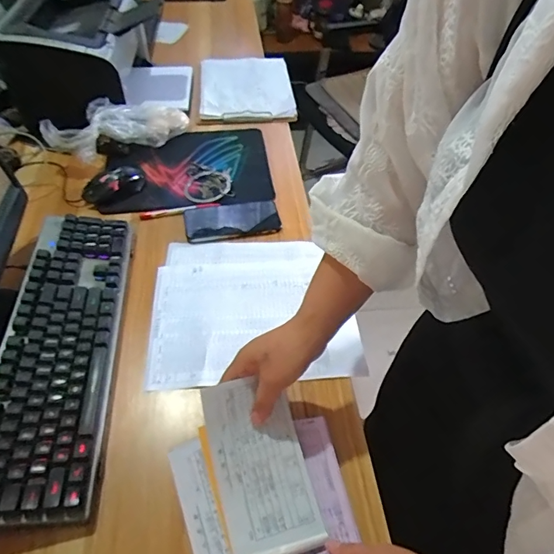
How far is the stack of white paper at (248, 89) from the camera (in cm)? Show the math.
Endpoints: (200, 91), (292, 89)
Physical span ≈ 22.5 cm
Span in the image = √((292 - 200)² + (91 - 89)²) = 92 px
Focal length ≈ 430 px
Depth = focal length × physical span / span in the image = 430 × 22.5 / 92 = 105.2 cm
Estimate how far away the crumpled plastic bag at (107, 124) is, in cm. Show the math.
Endpoints: (45, 142), (184, 112)
Physical span ≈ 28.2 cm
Span in the image = √((184 - 45)² + (142 - 112)²) = 142 px
Depth = focal length × physical span / span in the image = 430 × 28.2 / 142 = 85.4 cm
